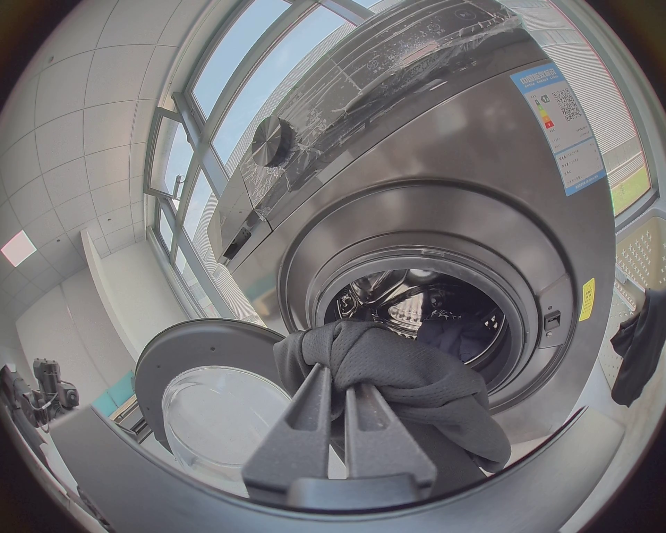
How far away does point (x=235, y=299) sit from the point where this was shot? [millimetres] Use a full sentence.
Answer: The depth of point (x=235, y=299) is 2021 mm.
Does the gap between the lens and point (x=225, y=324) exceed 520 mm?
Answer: no
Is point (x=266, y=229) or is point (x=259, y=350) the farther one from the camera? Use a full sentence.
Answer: Of point (x=266, y=229) and point (x=259, y=350), the more remote from the camera is point (x=259, y=350).
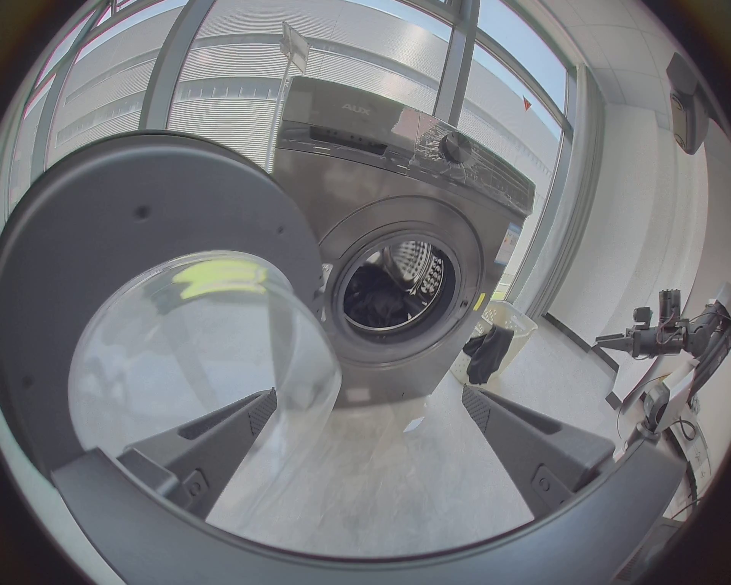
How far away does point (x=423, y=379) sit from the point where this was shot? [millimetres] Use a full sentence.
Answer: The depth of point (x=423, y=379) is 660 mm.
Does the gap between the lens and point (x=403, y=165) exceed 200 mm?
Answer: yes
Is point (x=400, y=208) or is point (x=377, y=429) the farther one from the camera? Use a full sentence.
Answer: Of point (x=400, y=208) and point (x=377, y=429), the more remote from the camera is point (x=377, y=429).
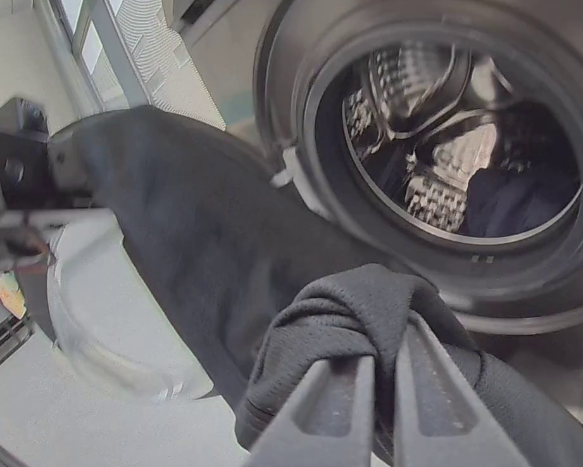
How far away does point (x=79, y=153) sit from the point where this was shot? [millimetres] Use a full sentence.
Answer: The depth of point (x=79, y=153) is 369 mm.
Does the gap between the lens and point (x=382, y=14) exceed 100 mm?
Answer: yes
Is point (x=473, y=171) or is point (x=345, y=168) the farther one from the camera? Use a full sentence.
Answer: Of point (x=473, y=171) and point (x=345, y=168), the more remote from the camera is point (x=473, y=171).
